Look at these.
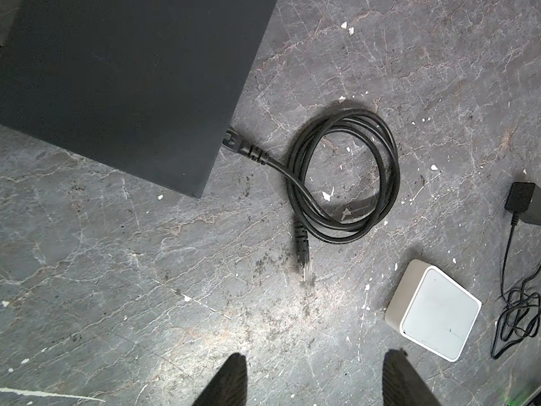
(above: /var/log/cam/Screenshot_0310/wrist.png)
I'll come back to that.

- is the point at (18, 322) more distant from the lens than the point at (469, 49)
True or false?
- false
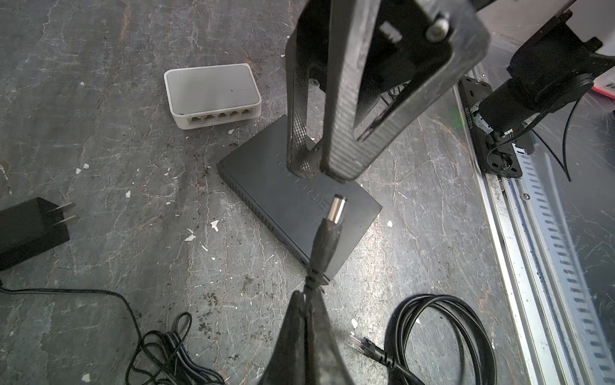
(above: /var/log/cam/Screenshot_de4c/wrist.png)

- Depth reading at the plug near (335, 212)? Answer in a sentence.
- It's about 79mm away.
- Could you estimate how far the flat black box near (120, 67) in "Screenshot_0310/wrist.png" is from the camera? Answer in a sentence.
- That's 165mm.
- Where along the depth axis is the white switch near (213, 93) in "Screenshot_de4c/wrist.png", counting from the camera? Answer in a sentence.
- The depth is 262mm.
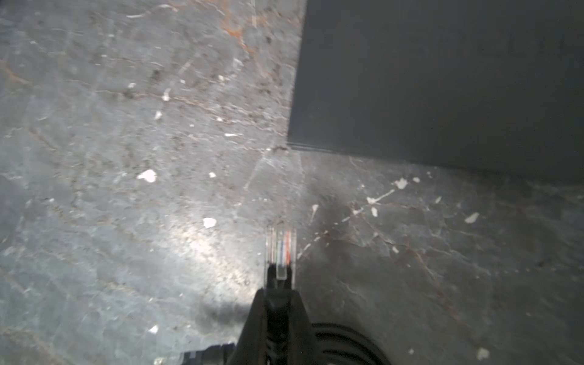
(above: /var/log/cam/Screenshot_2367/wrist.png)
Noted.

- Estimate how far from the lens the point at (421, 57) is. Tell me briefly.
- Looks like 90mm.
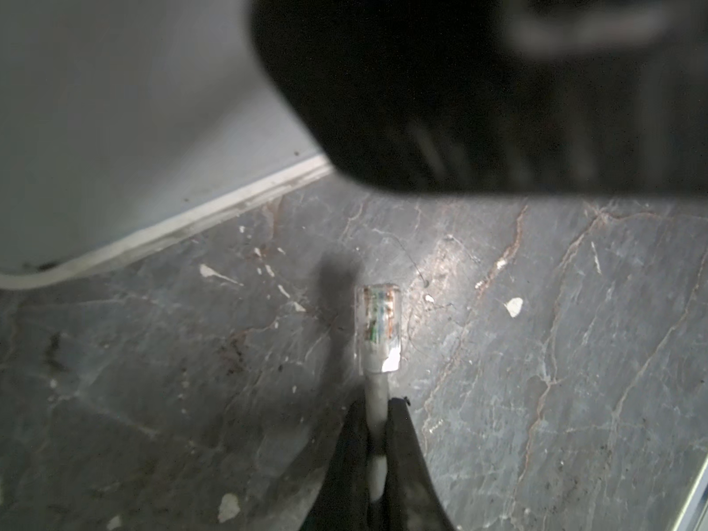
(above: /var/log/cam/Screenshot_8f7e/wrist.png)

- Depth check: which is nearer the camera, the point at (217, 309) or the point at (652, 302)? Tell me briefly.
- Going with the point at (217, 309).
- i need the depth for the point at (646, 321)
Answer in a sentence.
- The depth is 129mm.
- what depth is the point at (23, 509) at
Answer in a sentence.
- The camera is 82mm from the point at (23, 509).
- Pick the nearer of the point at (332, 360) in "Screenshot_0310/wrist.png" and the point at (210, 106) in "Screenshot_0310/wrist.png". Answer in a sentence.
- That would be the point at (210, 106) in "Screenshot_0310/wrist.png".
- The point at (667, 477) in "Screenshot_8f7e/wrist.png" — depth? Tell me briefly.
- 141mm, roughly.
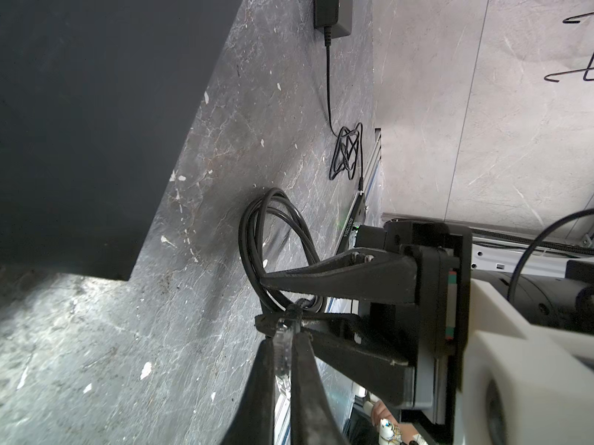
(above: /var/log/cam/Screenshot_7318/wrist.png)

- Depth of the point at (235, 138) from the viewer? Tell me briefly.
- Roughly 167mm from the viewpoint.
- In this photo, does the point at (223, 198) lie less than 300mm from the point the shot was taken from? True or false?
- true
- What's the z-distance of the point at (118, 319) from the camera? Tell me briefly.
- 113mm.
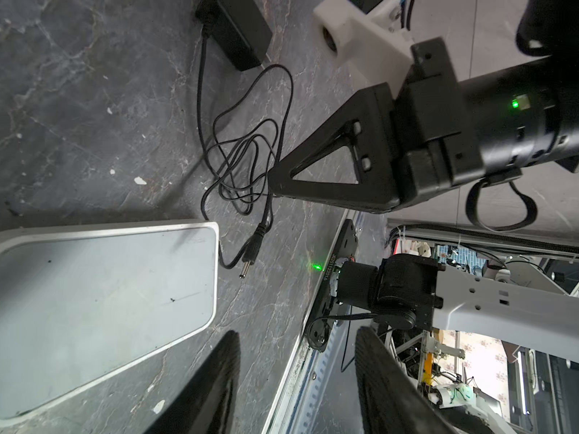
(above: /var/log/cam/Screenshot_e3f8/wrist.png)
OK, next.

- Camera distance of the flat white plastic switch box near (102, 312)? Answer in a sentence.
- It's 121mm away.
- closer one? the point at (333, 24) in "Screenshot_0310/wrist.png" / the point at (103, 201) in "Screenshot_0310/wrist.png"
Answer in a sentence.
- It looks like the point at (103, 201) in "Screenshot_0310/wrist.png" is nearer.
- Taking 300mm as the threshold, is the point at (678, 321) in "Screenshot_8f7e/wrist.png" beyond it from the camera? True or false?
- false
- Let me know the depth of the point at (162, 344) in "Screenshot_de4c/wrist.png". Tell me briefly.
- About 177mm from the camera.
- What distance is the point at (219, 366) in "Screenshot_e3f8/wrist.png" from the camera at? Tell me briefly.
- Looks like 79mm.
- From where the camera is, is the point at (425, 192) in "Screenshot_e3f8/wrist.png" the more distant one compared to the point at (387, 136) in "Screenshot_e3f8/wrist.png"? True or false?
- false
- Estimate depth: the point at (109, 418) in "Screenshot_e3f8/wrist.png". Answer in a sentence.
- The point at (109, 418) in "Screenshot_e3f8/wrist.png" sits about 150mm away.
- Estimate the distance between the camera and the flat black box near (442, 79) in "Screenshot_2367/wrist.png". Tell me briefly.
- Close to 88mm.
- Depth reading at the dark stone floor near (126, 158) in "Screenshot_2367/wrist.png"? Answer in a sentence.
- The camera is 139mm from the dark stone floor near (126, 158) in "Screenshot_2367/wrist.png".
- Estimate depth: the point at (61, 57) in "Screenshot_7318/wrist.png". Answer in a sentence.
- I'd say 64mm.
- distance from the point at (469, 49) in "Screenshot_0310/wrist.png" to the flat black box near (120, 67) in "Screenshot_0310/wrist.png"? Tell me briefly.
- Approximately 311mm.
